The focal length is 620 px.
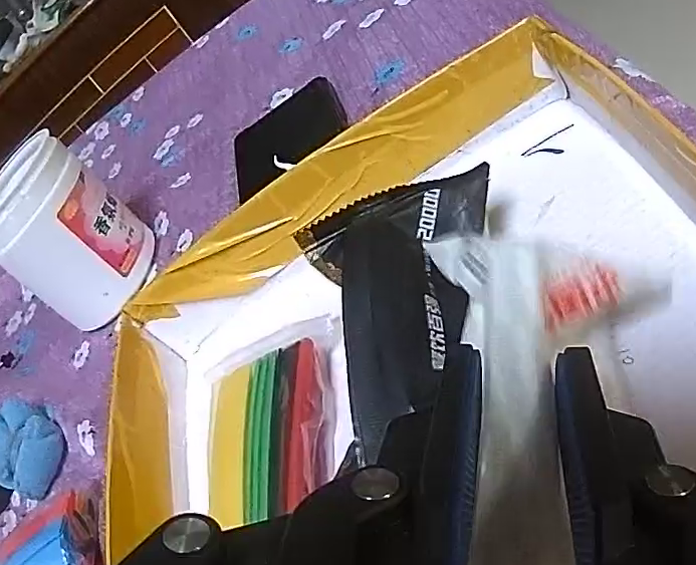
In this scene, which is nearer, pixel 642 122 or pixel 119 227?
pixel 642 122

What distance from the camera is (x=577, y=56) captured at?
190 mm

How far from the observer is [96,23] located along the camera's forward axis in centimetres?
105.5

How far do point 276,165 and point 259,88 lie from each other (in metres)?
0.140

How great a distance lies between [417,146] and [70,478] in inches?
10.32

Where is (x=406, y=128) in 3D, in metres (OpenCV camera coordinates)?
(0.023, -0.062, 0.246)

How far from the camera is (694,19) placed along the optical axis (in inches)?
51.71

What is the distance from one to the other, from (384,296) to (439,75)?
10.1 cm

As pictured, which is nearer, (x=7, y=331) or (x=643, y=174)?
(x=643, y=174)

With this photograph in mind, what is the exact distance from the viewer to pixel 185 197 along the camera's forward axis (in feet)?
1.373

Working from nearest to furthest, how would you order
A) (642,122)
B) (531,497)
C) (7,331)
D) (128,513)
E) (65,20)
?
(531,497) < (642,122) < (128,513) < (7,331) < (65,20)

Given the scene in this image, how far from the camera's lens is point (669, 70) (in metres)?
1.274

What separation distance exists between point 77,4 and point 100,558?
1104 mm

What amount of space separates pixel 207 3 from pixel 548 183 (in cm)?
107.6

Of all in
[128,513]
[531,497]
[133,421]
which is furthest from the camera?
[133,421]

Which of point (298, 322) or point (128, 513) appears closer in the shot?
point (128, 513)

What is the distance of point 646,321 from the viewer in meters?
0.167

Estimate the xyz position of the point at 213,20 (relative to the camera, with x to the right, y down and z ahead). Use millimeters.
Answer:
(-287, -497, 1127)

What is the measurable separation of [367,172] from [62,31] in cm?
106.1

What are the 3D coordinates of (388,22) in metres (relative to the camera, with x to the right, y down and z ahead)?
(0.022, -0.176, 0.396)

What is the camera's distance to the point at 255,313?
28.3cm

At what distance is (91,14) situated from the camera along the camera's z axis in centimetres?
104.2

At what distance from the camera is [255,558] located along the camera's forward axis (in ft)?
0.257
